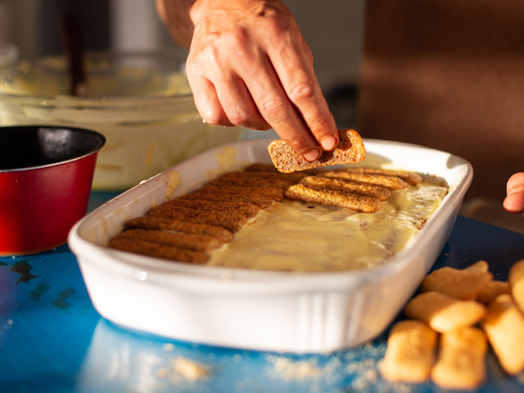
### Estimate the camera's range to the glass mixing bowl at (x=109, y=109). Measure in m. Just the number.
0.837

### what depth is the spot at (x=57, y=265) at
Measure in m. Just the number.
0.714

### For the spot at (x=446, y=165) and the white ceramic baking dish, whose distance to the camera is larger?
spot at (x=446, y=165)

### Does the gap between the lens and the ladyfinger biscuit at (x=179, y=227) exceed 0.29 meters?
Yep.

### How far into the scene is the spot at (x=293, y=199), counting from the camera (m)? Just the number.
0.760

### What depth does the camera see the spot at (x=231, y=57) at (m)? Just the number.
0.666

